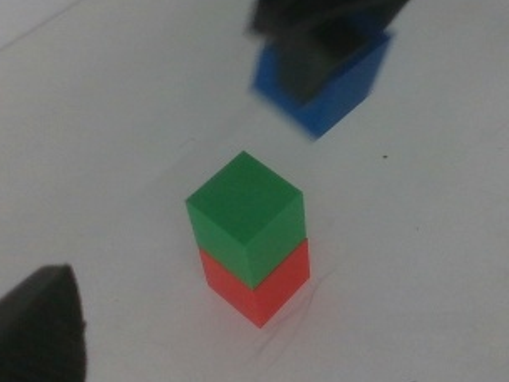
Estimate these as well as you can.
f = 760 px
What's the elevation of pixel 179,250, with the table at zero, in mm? 0 millimetres.
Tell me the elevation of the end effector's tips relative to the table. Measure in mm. 371 millimetres.
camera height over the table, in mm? 481 millimetres.
